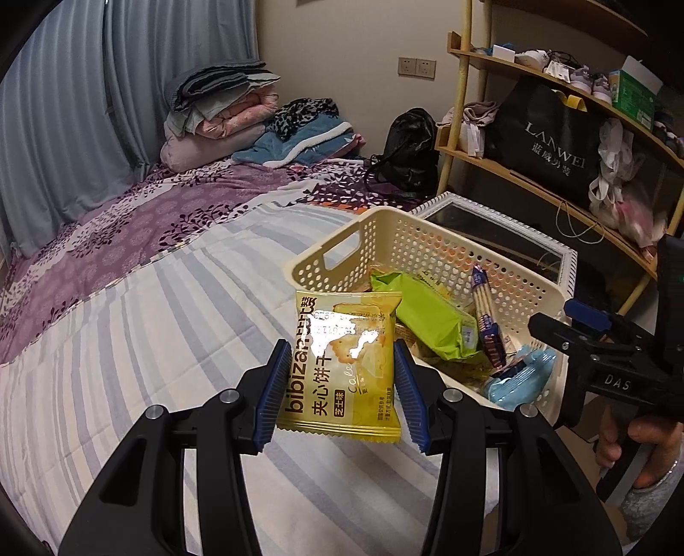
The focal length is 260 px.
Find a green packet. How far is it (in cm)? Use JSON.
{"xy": [445, 329], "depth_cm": 21.3}
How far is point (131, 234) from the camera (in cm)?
69.2
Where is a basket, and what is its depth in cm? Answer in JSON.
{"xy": [393, 238], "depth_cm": 36.8}
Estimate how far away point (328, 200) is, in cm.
81.1
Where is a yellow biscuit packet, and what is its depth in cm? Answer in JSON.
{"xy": [340, 381], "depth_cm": 10.5}
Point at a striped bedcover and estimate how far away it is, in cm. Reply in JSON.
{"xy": [174, 335], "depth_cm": 31.9}
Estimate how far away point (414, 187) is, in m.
0.819
